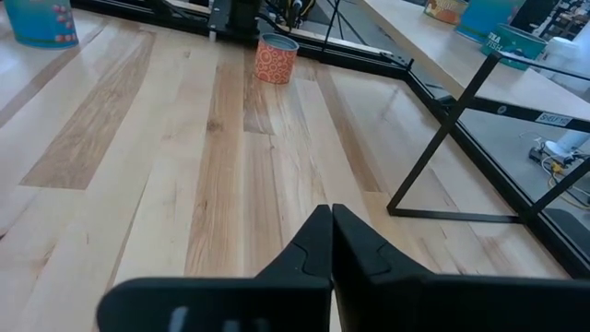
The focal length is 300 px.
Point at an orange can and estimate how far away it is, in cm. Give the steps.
Position in the image: (277, 46)
Edges: (268, 81), (280, 35)
Size in the image = √((280 - 268)² + (81 - 35)²) = 48 px
Physical size ≈ 8.0 cm
Distance from the camera = focal length · physical size / size in the image = 300 · 8.0 / 48 = 50.0 cm
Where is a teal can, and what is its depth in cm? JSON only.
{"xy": [41, 17], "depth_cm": 36.4}
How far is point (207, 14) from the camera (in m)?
0.601
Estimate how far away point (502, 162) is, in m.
0.448
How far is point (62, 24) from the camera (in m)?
0.382
